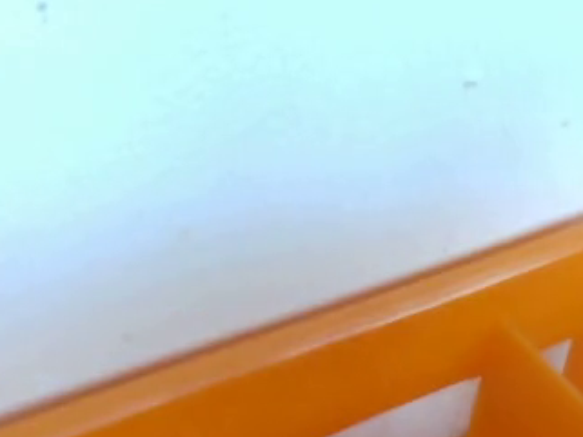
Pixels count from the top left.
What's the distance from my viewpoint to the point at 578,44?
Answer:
0.265 m
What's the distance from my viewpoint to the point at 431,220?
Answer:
0.266 m
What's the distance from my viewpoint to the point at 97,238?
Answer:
0.223 m
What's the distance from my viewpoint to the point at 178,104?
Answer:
0.220 m
